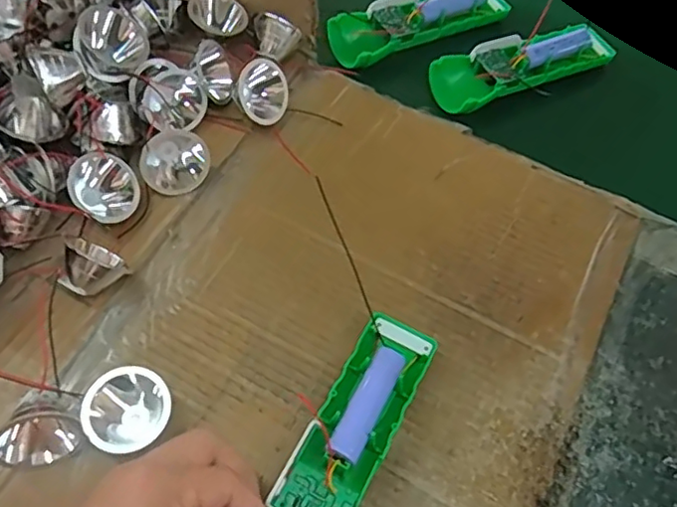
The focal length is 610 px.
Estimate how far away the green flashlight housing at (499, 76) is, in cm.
47.8
